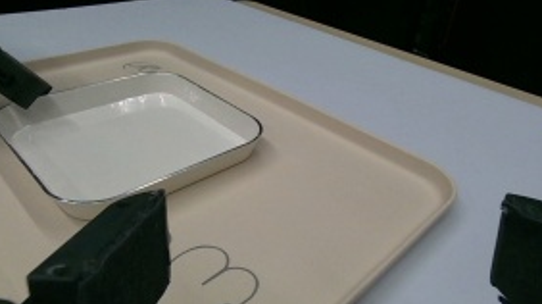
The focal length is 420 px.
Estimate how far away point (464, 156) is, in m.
0.33
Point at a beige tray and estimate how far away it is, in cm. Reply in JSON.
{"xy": [295, 226], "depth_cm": 25.1}
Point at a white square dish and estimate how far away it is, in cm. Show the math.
Position in the image: (123, 137)
Endpoints: (28, 167), (237, 109)
Apparent size = √((237 - 28)² + (167 - 109)²) = 217 px
True size ≈ 15.4 cm
Depth = focal length × true size / apparent size = 420 × 15.4 / 217 = 29.8 cm
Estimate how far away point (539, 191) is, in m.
0.30
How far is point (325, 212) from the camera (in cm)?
26.2
